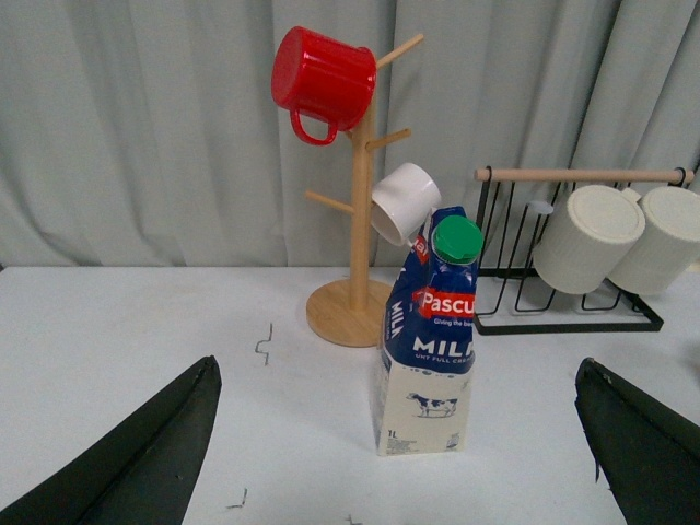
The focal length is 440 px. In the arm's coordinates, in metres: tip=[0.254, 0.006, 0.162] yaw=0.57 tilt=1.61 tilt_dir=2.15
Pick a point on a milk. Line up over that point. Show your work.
Milk: pixel (429, 339)
Going straight down, the gripper lands: below the picture
Error right in the picture ≈ 0.047 m
Error up in the picture ≈ 0.154 m
Picture right, in the arm's axes = (cos(yaw), sin(yaw)) = (cos(0.57), sin(0.57)) = (0.842, 0.540)
Picture up, in the arm's axes = (-sin(yaw), cos(yaw)) = (-0.540, 0.842)
Move = error right × picture right + error up × picture up = 0.047 × (0.842, 0.540) + 0.154 × (-0.540, 0.842) = (-0.044, 0.155) m
Target = tip + move = (0.254, 0.006) + (-0.044, 0.155) = (0.210, 0.161) m
Length of the move = √((-0.044)² + 0.155²) = 0.161 m
Already lined up (within 0.02 m)? 0.161 ≥ 0.02, so no
